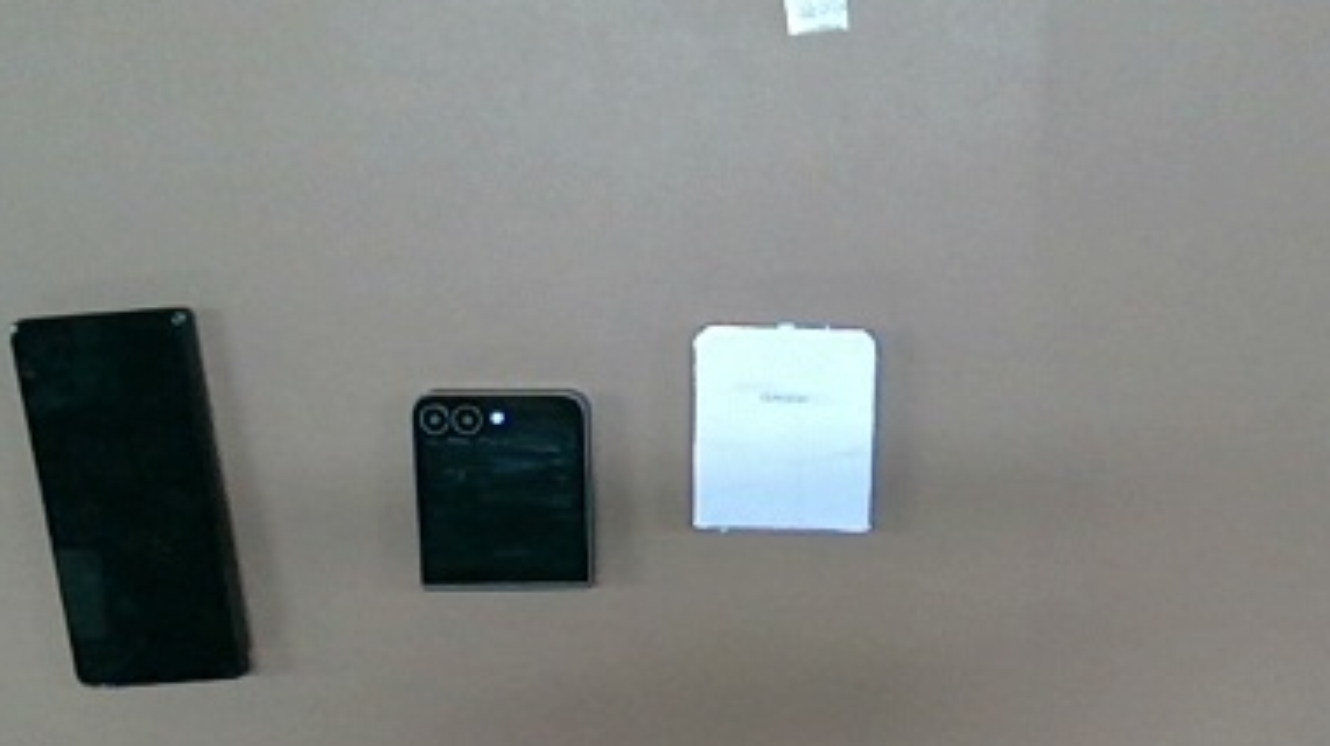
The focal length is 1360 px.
[INFO] the long slim black phone at pixel (110, 380) longest visible dimension (centimeters): 15.5
[INFO] width across the long slim black phone at pixel (110, 380) (centimeters): 7.2
[INFO] the small squarish black phone at pixel (505, 467) - width (centimeters): 7.1
[INFO] the long slim black phone at pixel (110, 380) depth value (centimeters): 54.9
[INFO] the small squarish black phone at pixel (505, 467) z distance from camera (centimeters): 56.4
